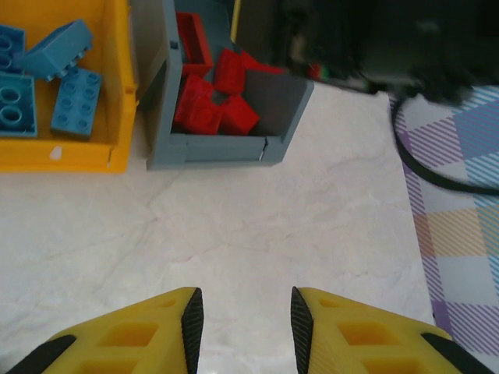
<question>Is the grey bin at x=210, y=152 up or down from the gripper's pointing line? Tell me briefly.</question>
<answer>You'd move down.</answer>
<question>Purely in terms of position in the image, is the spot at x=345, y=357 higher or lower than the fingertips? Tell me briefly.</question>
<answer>The spot at x=345, y=357 is lower in the image.</answer>
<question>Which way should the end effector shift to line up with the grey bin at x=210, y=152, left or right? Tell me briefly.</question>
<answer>The answer is left.</answer>
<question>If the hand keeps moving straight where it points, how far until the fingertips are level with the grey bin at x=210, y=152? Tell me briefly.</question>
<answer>21.9 cm more.</answer>
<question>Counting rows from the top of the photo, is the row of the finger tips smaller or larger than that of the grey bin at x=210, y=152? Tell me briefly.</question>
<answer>The row number is larger for the finger tips.</answer>
